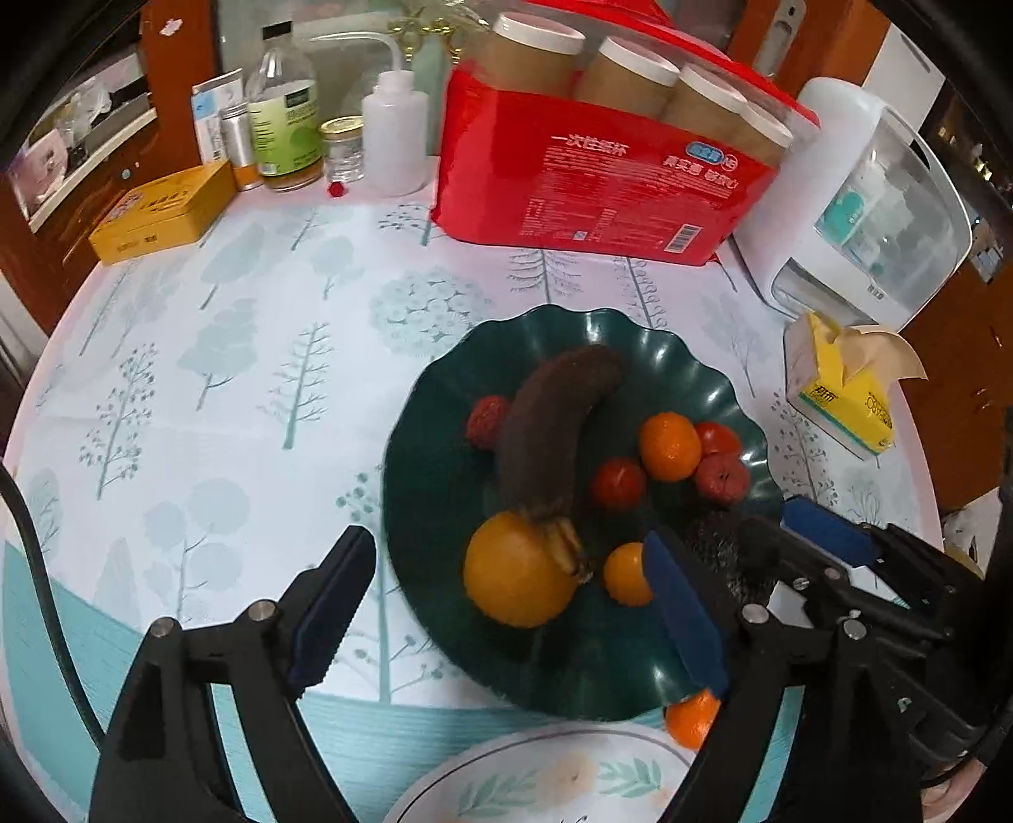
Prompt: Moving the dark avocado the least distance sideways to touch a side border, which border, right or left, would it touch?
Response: right

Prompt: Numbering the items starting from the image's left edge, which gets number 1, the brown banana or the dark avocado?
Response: the brown banana

